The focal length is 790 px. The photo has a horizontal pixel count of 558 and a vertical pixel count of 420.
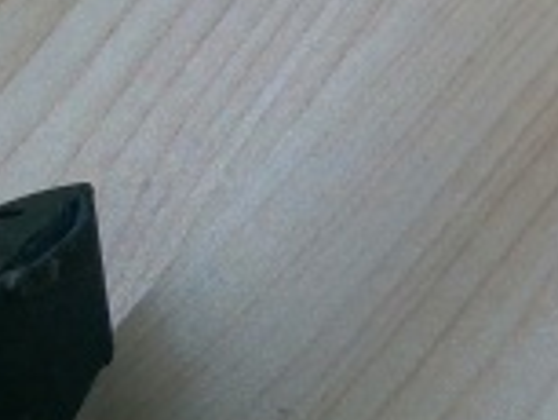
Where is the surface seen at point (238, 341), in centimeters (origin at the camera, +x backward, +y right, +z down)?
(-10.2, -0.5, 1.7)

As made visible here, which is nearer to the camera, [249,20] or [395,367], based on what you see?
[395,367]

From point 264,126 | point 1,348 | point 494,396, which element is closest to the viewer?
point 1,348

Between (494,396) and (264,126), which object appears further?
(264,126)

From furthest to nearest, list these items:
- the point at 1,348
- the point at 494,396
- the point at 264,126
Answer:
the point at 264,126
the point at 494,396
the point at 1,348

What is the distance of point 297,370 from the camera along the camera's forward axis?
100 millimetres

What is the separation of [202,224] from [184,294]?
0.01 meters

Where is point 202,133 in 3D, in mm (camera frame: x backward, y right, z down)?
(-117, -11, -11)

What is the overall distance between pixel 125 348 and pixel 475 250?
4.8 cm

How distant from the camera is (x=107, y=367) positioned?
0.10 meters

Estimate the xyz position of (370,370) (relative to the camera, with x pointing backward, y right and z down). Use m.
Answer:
(-0.099, 0.012, 0.020)

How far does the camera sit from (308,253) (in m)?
0.11

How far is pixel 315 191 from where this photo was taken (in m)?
0.11

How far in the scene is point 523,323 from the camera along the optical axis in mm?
100

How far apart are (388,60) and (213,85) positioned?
0.087 ft

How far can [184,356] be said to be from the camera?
10.2 centimetres

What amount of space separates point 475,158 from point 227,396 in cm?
4.8

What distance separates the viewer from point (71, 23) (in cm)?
12.8

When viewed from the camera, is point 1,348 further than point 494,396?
No

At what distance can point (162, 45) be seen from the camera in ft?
0.41

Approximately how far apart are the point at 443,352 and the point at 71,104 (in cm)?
6.5

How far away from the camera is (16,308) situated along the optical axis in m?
0.07

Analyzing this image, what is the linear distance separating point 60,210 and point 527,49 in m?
0.07
